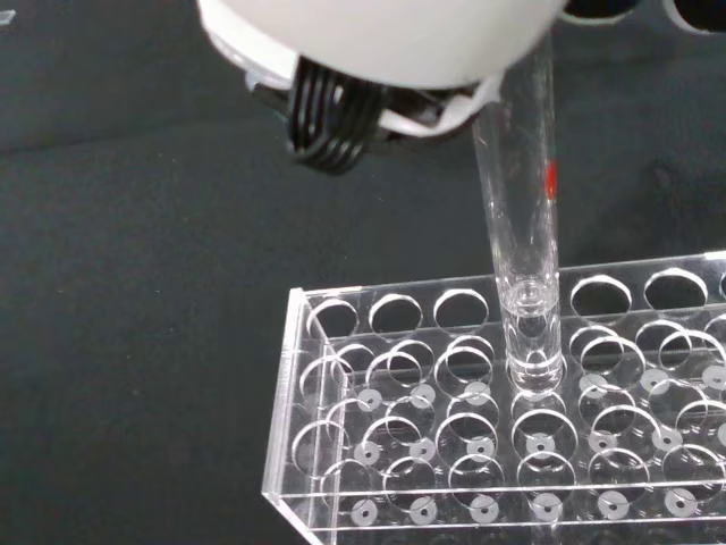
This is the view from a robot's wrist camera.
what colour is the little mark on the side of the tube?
the little mark on the tube is red.
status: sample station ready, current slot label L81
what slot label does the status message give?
the slot label is L81.
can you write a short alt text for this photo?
a clear test tube with some liquid in it stands at a clear plastic rack on a dark surface, with part of a white gripper above.
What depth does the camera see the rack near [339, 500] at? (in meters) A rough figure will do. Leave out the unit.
0.28
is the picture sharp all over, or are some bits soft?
a bit soft and grainy
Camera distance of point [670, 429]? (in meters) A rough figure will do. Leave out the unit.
0.26
